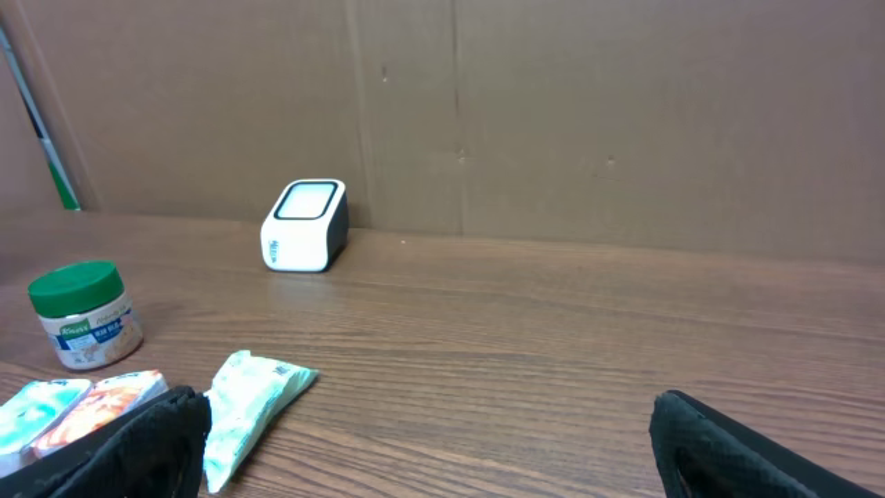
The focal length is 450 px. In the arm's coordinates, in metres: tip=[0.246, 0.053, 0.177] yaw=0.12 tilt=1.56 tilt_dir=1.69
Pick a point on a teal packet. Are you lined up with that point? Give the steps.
Teal packet: pixel (259, 382)
Spot straight below the gripper: below the picture
Error right in the picture ~ -0.147 m
Error up in the picture ~ 0.198 m
Picture right, in the arm's axes = (cos(yaw), sin(yaw)) = (cos(0.12), sin(0.12)) = (0.993, 0.120)
Picture up, in the arm's axes = (-sin(yaw), cos(yaw)) = (-0.120, 0.993)
Move = error right * picture right + error up * picture up = -0.147 * (0.993, 0.120) + 0.198 * (-0.120, 0.993) = (-0.170, 0.179) m
Goal = tip + move = (0.246, 0.053) + (-0.170, 0.179) = (0.076, 0.232) m
Length of the move = sqrt((-0.170)**2 + 0.179**2) = 0.247 m
Lined up (within 0.02 m)? 0.247 >= 0.02, so no
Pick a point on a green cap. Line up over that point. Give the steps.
Green cap: pixel (80, 285)
Spot straight below the gripper: below the picture
Error right in the picture ~ -0.320 m
Error up in the picture ~ 0.266 m
Picture right, in the arm's axes = (cos(yaw), sin(yaw)) = (cos(0.12), sin(0.12)) = (0.993, 0.120)
Picture up, in the arm's axes = (-sin(yaw), cos(yaw)) = (-0.120, 0.993)
Move = error right * picture right + error up * picture up = -0.320 * (0.993, 0.120) + 0.266 * (-0.120, 0.993) = (-0.350, 0.226) m
Goal = tip + move = (0.246, 0.053) + (-0.350, 0.226) = (-0.104, 0.279) m
Length of the move = sqrt((-0.350)**2 + 0.226**2) = 0.417 m
Lined up before moving (within 0.02 m)? 0.417 >= 0.02, so no
